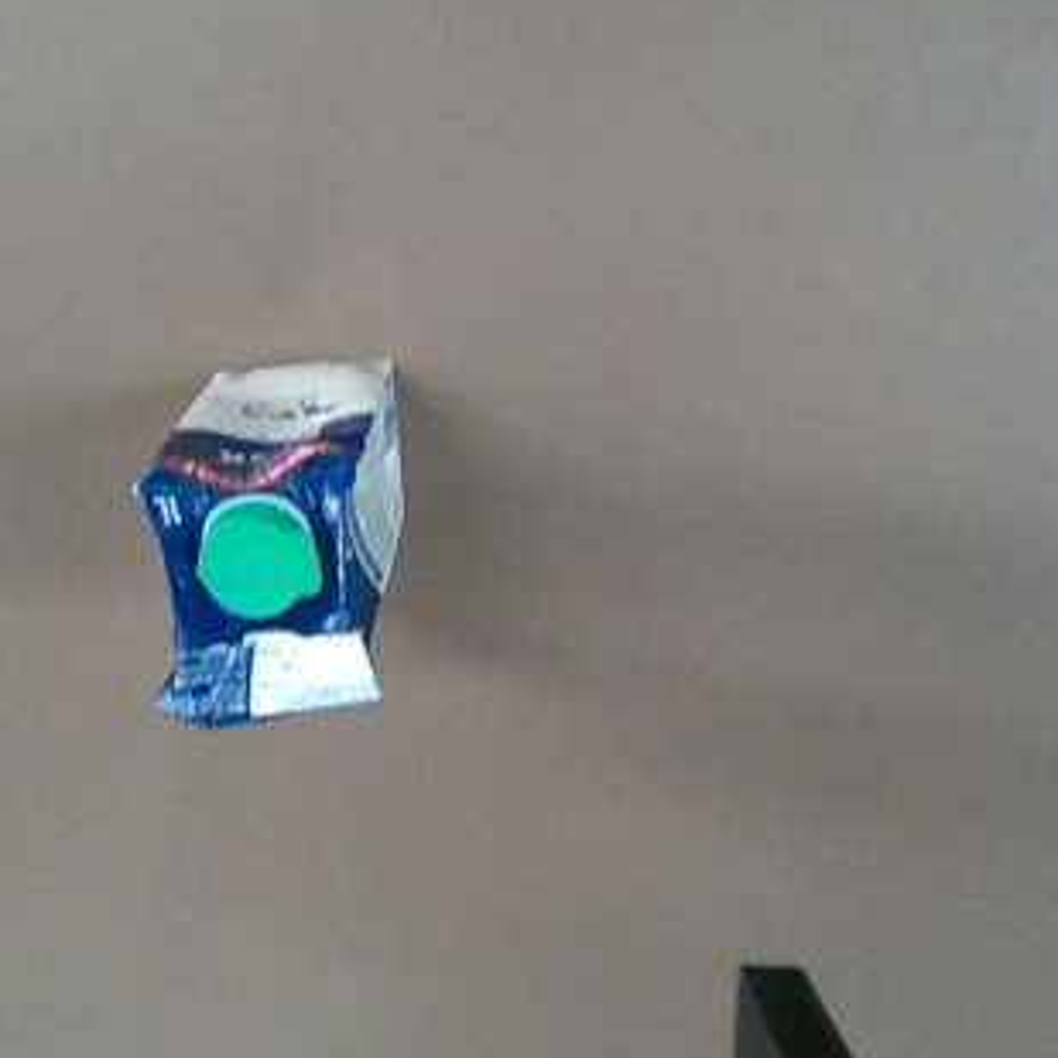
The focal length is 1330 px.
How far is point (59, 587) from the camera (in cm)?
57.5
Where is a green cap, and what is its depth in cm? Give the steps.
Location: (258, 563)
Opposite edges: (200, 558), (320, 558)
Size in the image = 320 - 200 = 120 px
True size ≈ 3.4 cm
Depth = focal length * true size / size in the image = 1330 * 3.4 / 120 = 37.7 cm
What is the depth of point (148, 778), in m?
0.599
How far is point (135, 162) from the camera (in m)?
0.527
